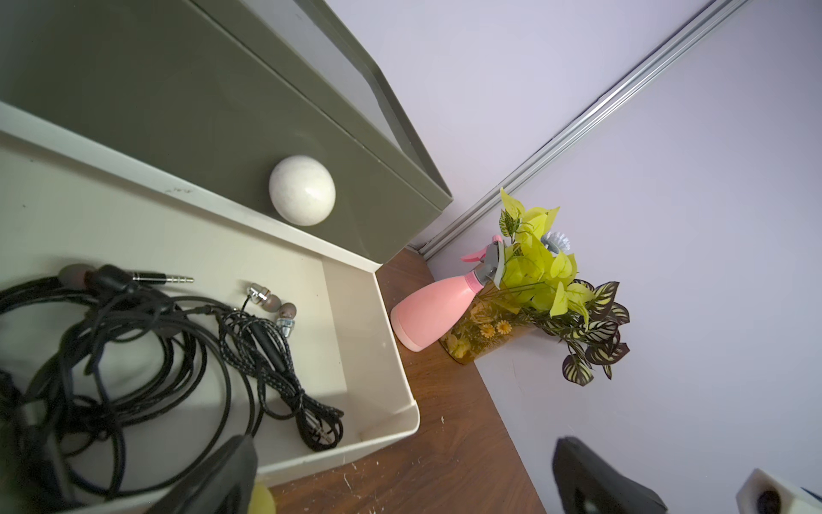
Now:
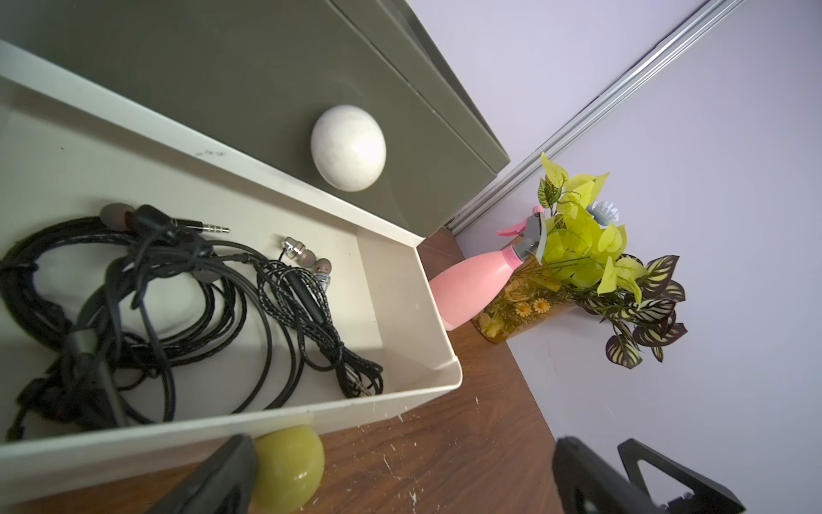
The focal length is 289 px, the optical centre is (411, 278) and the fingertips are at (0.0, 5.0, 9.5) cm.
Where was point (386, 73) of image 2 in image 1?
[334, 132]
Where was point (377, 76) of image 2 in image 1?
[327, 134]
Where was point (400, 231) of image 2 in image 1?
[359, 258]
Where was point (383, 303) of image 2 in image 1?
[347, 341]
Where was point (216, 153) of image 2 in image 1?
[184, 190]
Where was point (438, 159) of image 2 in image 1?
[386, 198]
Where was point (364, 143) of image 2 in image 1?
[314, 188]
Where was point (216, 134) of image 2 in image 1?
[183, 175]
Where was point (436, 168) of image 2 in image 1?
[386, 205]
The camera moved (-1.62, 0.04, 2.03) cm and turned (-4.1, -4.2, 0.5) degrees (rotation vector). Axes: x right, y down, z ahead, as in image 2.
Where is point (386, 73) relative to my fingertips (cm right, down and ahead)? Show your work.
Same point in image 1: (334, 132)
Lens distortion: small
Without the rotation = (334, 132) rotated by (4.1, 4.2, -0.5) degrees = (352, 108)
Parallax in y = 108 - 73 = 35 px
Pixels from centre = 108 - 278 = -170 px
Depth = (focal length * move down - pixels from centre * move ahead) / parallax = (289 * 0.04 - (-170) * 2.03) / 35 = (11.56 - (-345.1)) / 35 = 356.66 / 35 = 10.2 cm
Right of the camera ≈ -0.9 cm
Down from the camera ≈ -6.8 cm
From the fingertips = (right, down, depth) - fingertips = (-0.9, -6.8, 10.2) - (0.0, 5.0, 9.5) = (-0.9, -11.8, 0.7) cm
Would the fingertips close on that exact spot? no
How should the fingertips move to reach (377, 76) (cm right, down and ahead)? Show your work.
Same point in image 1: (327, 134)
Lens distortion: small
Without the rotation = (327, 134) rotated by (4.1, 4.2, -0.5) degrees = (345, 111)
Parallax in y = 111 - 76 = 35 px
Pixels from centre = 111 - 278 = -167 px
Depth = (focal length * move down - pixels from centre * move ahead) / parallax = (289 * 0.04 - (-167) * 2.03) / 35 = (11.56 - (-339.01)) / 35 = 350.57 / 35 = 10.0 cm
Right of the camera ≈ -1.2 cm
Down from the camera ≈ -6.6 cm
From the fingertips = (right, down, depth) - fingertips = (-1.2, -6.6, 10.0) - (0.0, 5.0, 9.5) = (-1.2, -11.6, 0.5) cm
Would the fingertips close on that exact spot? no
